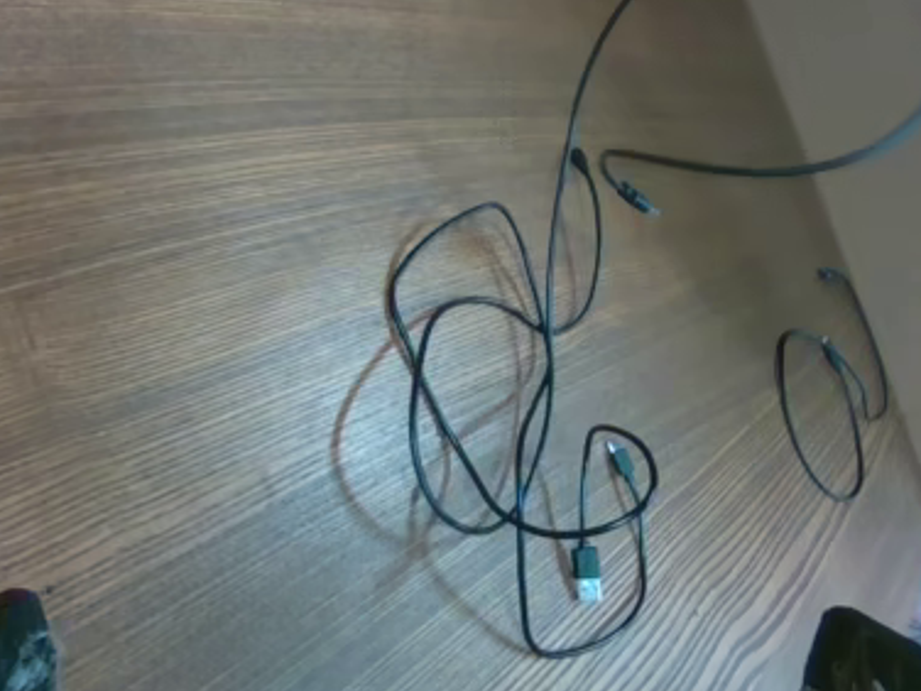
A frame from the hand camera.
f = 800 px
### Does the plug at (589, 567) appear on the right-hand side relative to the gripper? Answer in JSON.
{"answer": true}

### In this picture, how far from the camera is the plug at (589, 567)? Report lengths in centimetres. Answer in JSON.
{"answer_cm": 44.2}

